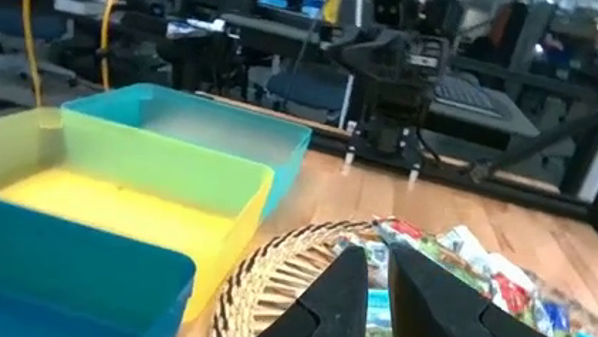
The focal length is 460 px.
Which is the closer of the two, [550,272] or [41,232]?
[41,232]

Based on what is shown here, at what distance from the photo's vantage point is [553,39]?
264.1 centimetres

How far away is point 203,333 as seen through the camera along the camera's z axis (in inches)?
12.74

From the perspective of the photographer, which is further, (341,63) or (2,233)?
(341,63)

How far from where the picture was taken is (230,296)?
0.351m

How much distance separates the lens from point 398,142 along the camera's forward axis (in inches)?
29.13

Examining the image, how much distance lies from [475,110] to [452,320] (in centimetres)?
102.5

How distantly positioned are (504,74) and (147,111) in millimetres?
2659

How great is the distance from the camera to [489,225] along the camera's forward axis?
0.612m

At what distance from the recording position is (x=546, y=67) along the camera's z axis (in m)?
2.690

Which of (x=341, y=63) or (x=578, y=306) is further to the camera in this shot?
(x=341, y=63)

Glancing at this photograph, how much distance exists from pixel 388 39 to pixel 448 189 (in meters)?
0.279

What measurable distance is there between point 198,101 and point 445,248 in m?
0.385

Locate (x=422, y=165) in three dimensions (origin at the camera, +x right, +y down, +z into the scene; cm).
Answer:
(20.1, -0.4, 73.8)

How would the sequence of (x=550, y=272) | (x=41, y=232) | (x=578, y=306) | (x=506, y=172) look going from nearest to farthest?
(x=41, y=232), (x=578, y=306), (x=550, y=272), (x=506, y=172)

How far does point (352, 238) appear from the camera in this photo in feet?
1.451

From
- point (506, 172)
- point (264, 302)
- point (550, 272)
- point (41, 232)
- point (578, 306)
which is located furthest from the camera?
point (506, 172)

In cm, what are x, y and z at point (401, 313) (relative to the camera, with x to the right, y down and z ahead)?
(1.9, 2.7, 8.5)

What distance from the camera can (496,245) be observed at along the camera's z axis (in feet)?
1.828

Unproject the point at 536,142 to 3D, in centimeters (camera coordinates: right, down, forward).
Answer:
(36.9, -4.0, 69.4)

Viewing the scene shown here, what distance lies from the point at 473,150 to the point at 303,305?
1032 millimetres

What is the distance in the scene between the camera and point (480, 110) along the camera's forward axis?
40.27 inches

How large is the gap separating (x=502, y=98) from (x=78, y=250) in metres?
1.165
